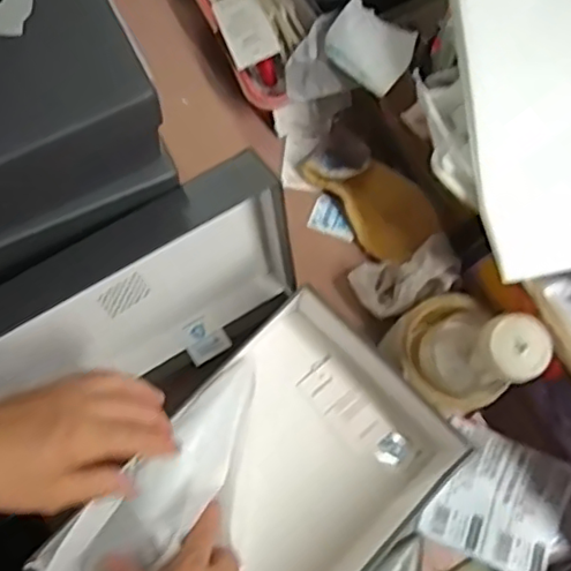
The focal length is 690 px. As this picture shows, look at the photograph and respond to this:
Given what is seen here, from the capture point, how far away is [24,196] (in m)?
0.401

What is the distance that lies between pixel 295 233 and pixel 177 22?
0.258m

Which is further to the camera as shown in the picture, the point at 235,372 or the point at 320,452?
the point at 320,452

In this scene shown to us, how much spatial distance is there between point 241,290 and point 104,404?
0.233 metres

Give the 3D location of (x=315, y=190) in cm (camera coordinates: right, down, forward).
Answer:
(2.7, -9.1, 65.8)

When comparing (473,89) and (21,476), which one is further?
(473,89)

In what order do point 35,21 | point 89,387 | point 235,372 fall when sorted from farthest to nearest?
point 235,372 → point 89,387 → point 35,21

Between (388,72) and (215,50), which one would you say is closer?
(388,72)

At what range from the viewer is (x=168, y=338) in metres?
0.610

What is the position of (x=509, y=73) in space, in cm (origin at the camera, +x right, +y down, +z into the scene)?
(15.8, -15.3, 50.1)

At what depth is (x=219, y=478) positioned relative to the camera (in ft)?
1.782

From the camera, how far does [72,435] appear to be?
402 mm

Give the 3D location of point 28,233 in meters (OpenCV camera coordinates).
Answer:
(-0.171, -0.034, 0.436)

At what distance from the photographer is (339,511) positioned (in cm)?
60.1

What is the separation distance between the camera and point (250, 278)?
0.636m

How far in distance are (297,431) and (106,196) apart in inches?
10.94

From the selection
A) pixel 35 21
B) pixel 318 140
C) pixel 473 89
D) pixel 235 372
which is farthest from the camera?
pixel 318 140

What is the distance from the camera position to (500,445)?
24.27 inches

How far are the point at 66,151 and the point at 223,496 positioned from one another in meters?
0.322

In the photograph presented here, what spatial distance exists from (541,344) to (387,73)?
0.834 feet

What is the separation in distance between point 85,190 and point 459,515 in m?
0.409

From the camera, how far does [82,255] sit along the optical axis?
0.449 metres

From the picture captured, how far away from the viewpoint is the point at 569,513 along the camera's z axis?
0.606m
